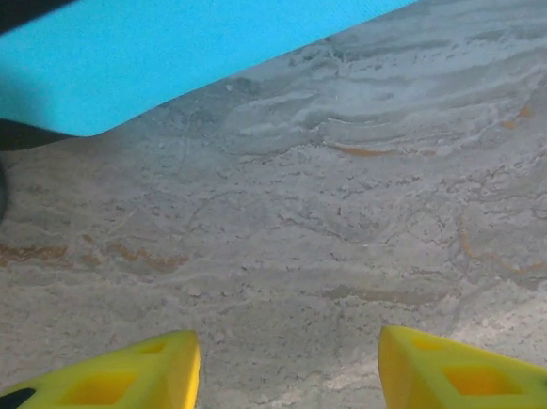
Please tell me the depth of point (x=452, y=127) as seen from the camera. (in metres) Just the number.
0.142
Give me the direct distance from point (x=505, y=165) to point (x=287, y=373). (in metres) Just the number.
0.118
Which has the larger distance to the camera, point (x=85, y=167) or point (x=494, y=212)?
point (x=85, y=167)
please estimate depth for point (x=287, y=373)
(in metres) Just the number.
0.147
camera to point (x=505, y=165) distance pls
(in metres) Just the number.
0.139
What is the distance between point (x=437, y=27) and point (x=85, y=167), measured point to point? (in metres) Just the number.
0.157
